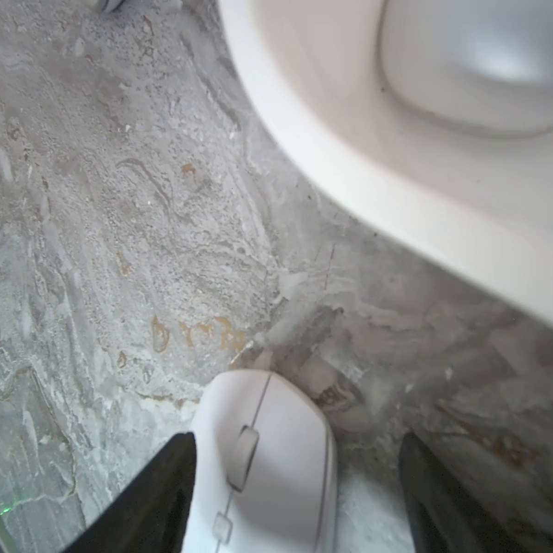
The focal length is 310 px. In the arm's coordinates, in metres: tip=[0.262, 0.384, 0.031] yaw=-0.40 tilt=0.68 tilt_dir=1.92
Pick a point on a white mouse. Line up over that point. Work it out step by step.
White mouse: at (264, 496)
Spot straight below the gripper: (299, 448)
Gap right in the picture ≈ -0.007 m
Gap up in the picture ≈ -0.012 m
Picture right, in the arm's axes = (cos(yaw), sin(yaw)) = (cos(-0.40), sin(-0.40)) = (0.921, -0.389)
Picture up, in the arm's axes = (-sin(yaw), cos(yaw)) = (0.389, 0.921)
Move = gap right · picture right + gap up · picture up = -0.007 · (0.921, -0.389) + (-0.012) · (0.389, 0.921) = (-0.011, -0.008) m
New position = tip + move = (0.262, 0.384) + (-0.011, -0.008) = (0.251, 0.376) m
Length of the move = √((-0.011)² + (-0.008)²) = 0.014 m
Lined up already (within 0.02 m)? 0.014 < 0.02, so yes
